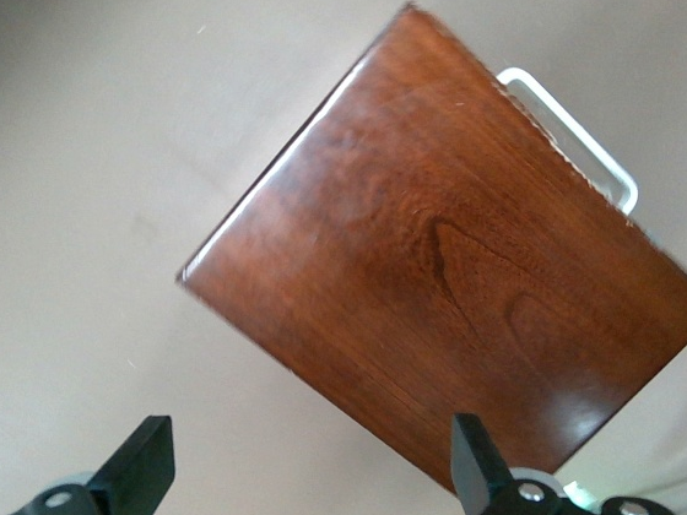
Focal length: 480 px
Between pixel 335,366 and pixel 31,48, how much farther out is the latter (millimeters)? Roughly is fine. Don't use digits. Answer: one hundred thirty-three millimetres
Between the box located at 437,250 and pixel 176,267, how much farther out is the latter (millimeters)? Roughly is fine. Don't use digits. Answer: two hundred four millimetres
Between pixel 314,130 and pixel 201,55, how much farther out is the latter (millimeters)? Roughly is fine. Don't use digits. Answer: one hundred seventy-eight millimetres
Between pixel 425,39 and pixel 633,120, how much farther out is the latter (millimeters)? Roughly is fine. Don't use digits. Answer: two hundred twenty-six millimetres
Kindly provide the distance between pixel 314,130 and the box located at 437,250. Answer in millimeters. Roughly is fine. Don't use digits. Answer: one hundred twenty-four millimetres
Estimate the true distance between pixel 176,267 and pixel 335,366. Answer in millimeters. Roughly is fine. Don't use digits. Answer: two hundred seventy-seven millimetres
In the actual world, pixel 633,120 is how far from pixel 425,39 (millimeters)? Roughly is fine. Don't use digits. Answer: three hundred sixty-one millimetres
